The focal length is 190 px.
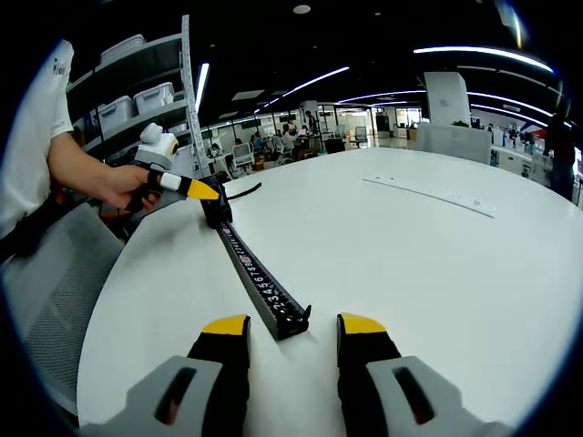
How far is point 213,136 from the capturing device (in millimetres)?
5008

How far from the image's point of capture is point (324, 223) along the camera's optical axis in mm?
261

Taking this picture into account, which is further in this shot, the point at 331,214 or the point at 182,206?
the point at 182,206

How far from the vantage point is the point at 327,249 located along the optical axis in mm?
205

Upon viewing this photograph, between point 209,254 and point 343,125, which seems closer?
point 209,254

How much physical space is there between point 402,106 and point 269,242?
6636mm

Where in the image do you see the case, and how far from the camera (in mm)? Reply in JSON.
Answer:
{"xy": [217, 212], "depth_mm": 297}

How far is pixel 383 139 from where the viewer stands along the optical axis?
194.75 inches

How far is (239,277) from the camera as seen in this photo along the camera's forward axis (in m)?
0.188

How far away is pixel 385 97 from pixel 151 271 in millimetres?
6715

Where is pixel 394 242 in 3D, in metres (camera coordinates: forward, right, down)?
(0.192, 0.110, 0.020)

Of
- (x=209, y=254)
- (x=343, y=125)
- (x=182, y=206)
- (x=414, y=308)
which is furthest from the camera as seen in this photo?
(x=343, y=125)

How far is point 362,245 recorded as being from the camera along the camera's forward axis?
0.659ft

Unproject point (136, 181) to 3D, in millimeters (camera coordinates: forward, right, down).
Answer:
(230, -258, -70)

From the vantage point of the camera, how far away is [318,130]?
4.898 meters

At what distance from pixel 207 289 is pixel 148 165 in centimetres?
23.7

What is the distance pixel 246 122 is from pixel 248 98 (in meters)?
0.766

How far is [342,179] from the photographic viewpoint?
43.7 cm
